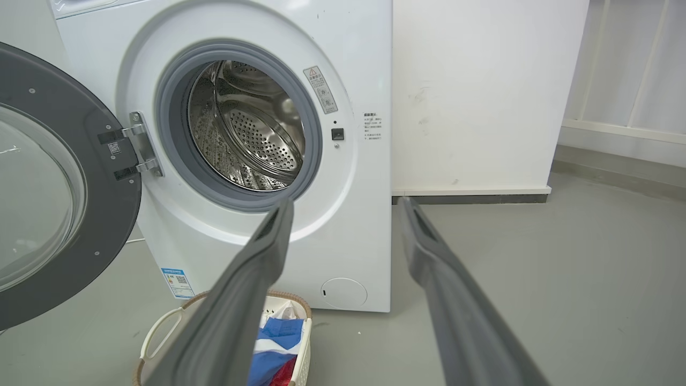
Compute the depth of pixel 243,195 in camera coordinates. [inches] Looks like 24.0 in.
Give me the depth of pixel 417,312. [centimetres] Somewhere near 68.7 cm.
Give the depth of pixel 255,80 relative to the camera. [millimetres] About 813 mm.
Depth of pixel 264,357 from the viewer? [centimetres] Around 49.0 cm.
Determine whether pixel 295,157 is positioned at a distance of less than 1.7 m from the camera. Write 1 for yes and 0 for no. 1
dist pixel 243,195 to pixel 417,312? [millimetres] Roughly 530 mm in a straight line.
